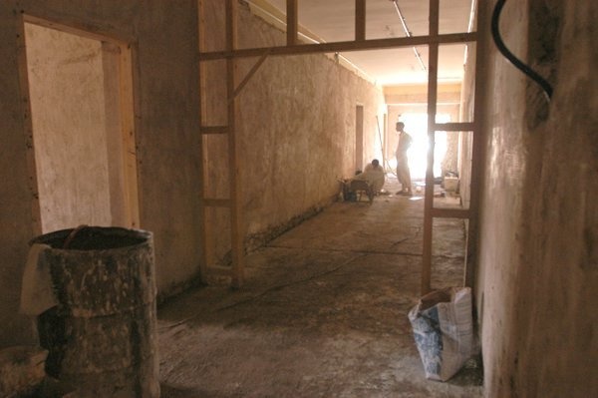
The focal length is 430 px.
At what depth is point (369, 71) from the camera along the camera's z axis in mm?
11531

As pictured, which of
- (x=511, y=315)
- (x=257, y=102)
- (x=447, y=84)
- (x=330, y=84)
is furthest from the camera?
(x=447, y=84)

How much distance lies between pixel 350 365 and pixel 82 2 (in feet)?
9.27

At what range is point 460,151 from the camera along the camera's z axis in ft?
32.0

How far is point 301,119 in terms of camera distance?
679 centimetres

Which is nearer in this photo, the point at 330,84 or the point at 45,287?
the point at 45,287

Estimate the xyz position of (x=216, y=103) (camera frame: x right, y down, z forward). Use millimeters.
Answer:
(-821, -956, 4266)

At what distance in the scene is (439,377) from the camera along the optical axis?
8.16 ft

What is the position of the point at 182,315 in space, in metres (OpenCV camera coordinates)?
(-0.93, 0.94, 3.43)

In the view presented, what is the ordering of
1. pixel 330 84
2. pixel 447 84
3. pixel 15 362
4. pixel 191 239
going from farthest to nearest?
pixel 447 84 → pixel 330 84 → pixel 191 239 → pixel 15 362

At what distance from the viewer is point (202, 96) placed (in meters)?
3.90

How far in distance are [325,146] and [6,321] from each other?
645 centimetres

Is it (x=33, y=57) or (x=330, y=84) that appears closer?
(x=33, y=57)

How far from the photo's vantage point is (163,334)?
3129 mm

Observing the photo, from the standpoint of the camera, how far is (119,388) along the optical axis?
2102 mm

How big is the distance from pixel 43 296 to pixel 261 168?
11.8 feet

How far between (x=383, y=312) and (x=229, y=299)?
1332mm

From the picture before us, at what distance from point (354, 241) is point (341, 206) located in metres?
2.74

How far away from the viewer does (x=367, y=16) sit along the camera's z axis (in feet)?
18.8

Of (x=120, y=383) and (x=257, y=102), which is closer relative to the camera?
(x=120, y=383)

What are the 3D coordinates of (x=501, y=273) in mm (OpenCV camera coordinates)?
(853, 314, 1797)

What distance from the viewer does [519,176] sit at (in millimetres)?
1505

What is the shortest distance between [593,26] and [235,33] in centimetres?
334
